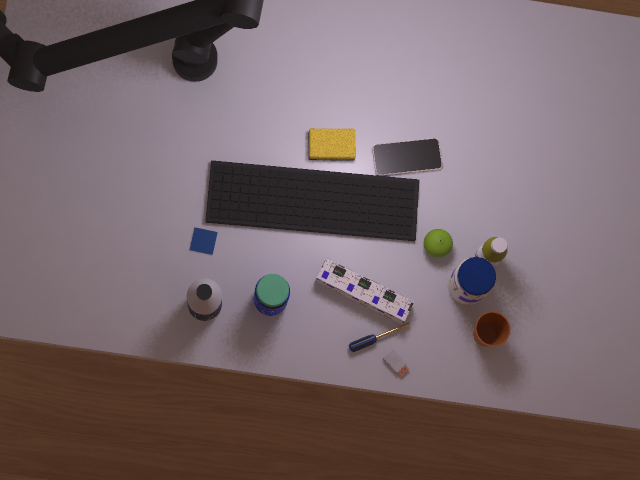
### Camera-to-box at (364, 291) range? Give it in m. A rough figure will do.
2.8m

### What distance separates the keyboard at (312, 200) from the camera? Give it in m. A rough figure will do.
2.8m

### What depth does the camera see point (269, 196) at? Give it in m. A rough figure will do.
2.8m

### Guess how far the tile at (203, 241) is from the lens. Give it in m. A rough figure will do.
2.8m

